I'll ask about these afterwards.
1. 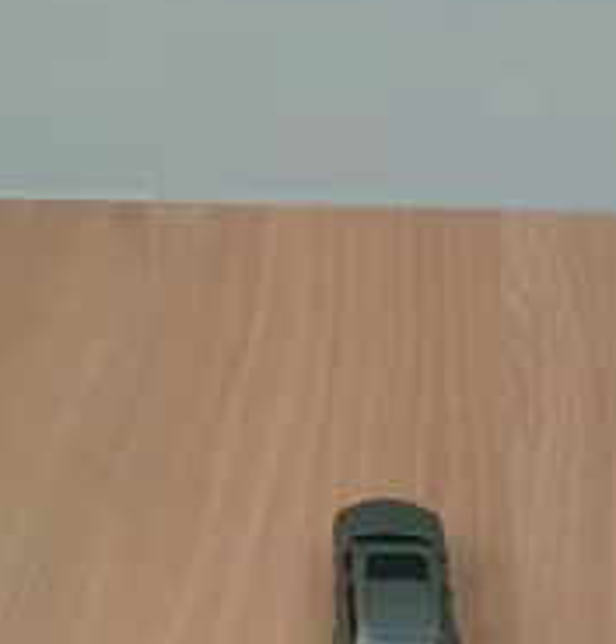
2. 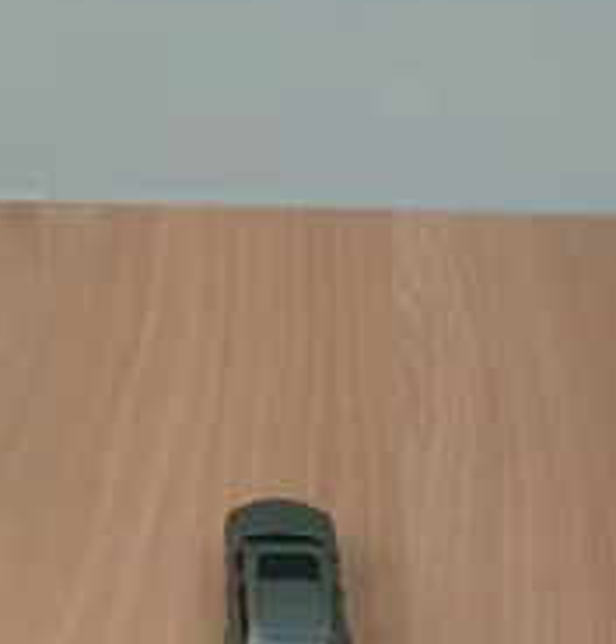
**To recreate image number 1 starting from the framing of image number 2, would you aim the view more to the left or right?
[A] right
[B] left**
[B]

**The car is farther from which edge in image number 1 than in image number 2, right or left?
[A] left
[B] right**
[A]

